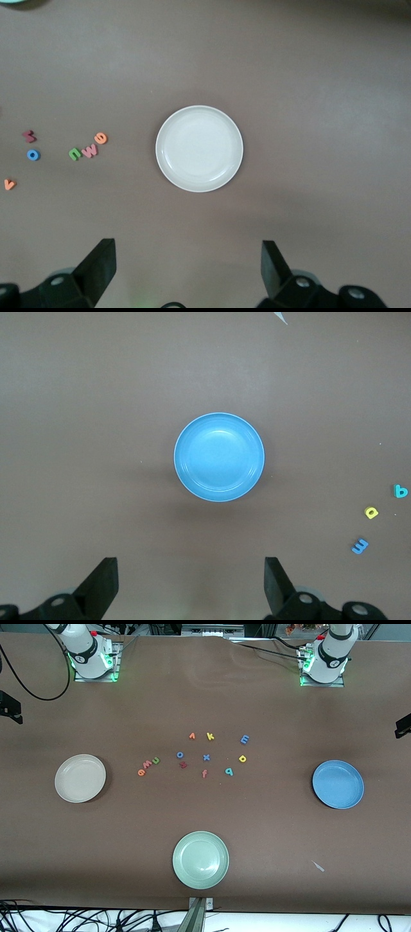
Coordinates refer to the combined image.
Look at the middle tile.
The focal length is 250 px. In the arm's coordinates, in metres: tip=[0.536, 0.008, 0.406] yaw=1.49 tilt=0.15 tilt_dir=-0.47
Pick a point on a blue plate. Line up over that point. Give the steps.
Blue plate: at (218, 457)
Where the gripper would land: (213, 455)
Error right in the picture ≈ 0.012 m
Error up in the picture ≈ -0.004 m
Picture right, in the arm's axes = (cos(yaw), sin(yaw)) = (cos(1.49), sin(1.49)) = (0.081, 0.997)
Picture up, in the arm's axes = (-sin(yaw), cos(yaw)) = (-0.997, 0.081)
Move = error right × picture right + error up × picture up = 0.012 × (0.081, 0.997) + (-0.004) × (-0.997, 0.081) = (0.005, 0.012) m
Goal = tip + move = (0.536, 0.008) + (0.005, 0.012) = (0.541, 0.020) m
Length of the move = √(0.005² + 0.012²) = 0.013 m
Lined up before the move (within 0.02 m)? 0.013 < 0.02, so yes
